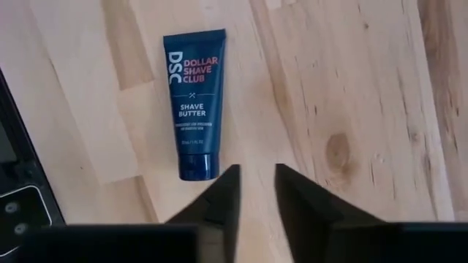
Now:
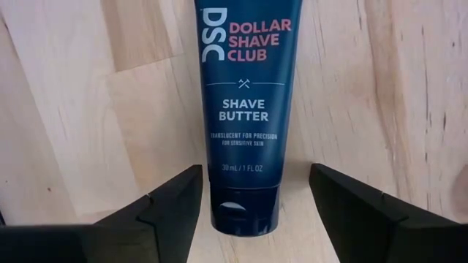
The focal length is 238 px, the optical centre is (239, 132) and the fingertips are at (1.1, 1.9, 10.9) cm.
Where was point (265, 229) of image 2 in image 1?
[209, 176]
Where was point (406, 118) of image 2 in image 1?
[294, 110]
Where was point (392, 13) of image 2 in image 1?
[277, 47]
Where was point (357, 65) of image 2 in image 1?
[262, 80]
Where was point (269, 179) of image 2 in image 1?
[208, 147]
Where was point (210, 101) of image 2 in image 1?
[174, 106]
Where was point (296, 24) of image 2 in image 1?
[222, 59]
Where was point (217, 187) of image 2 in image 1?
[182, 154]
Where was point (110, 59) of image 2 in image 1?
[117, 82]
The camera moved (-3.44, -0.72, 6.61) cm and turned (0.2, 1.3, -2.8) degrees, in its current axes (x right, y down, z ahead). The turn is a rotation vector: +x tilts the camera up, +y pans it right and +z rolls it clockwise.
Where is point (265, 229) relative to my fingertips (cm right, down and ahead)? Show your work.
Same point in image 1: (209, 176)
Lens distortion: small
Without the rotation = (209, 176) rotated by (-0.2, -1.3, 2.8) degrees = (201, 175)
Shift in x = 201 - 265 = -64 px
Pixels from centre = 201 - 239 = -38 px
Depth = (focal length · move right - pixels from centre · move ahead) / shift = (238 · (-3.44) - (-38) · 6.61) / (-64) = (-818.72 - (-251.18)) / (-64) = -567.54 / (-64) = 8.9 cm
Right of the camera = (x - centre x) · depth / focal length = (265 - 239) · 8.9 / 238 = 1.0 cm
Down from the camera = (y - centre y) · depth / focal length = (229 - 132) · 8.9 / 238 = 3.6 cm
From the fingertips = (right, down, depth) - fingertips = (1.0, 3.6, 8.9) - (1.1, 1.9, 10.9) = (-0.1, 1.7, -2.0) cm
Would the fingertips close on that exact spot? maybe
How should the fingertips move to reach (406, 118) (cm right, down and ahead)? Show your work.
Same point in image 1: (294, 110)
Lens distortion: small
Without the rotation = (294, 110) rotated by (-0.2, -1.3, 2.8) degrees = (289, 114)
Shift in x = 289 - 406 = -117 px
Pixels from centre = 289 - 239 = 50 px
Depth = (focal length · move right - pixels from centre · move ahead) / shift = (238 · (-3.44) - 50 · 6.61) / (-117) = (-818.72 - 330.5) / (-117) = -1149.22 / (-117) = 9.8 cm
Right of the camera = (x - centre x) · depth / focal length = (406 - 239) · 9.8 / 238 = 6.9 cm
Down from the camera = (y - centre y) · depth / focal length = (118 - 132) · 9.8 / 238 = -0.6 cm
From the fingertips = (right, down, depth) - fingertips = (6.9, -0.6, 9.8) - (1.1, 1.9, 10.9) = (5.8, -2.5, -1.1) cm
Would the fingertips close on that exact spot? no
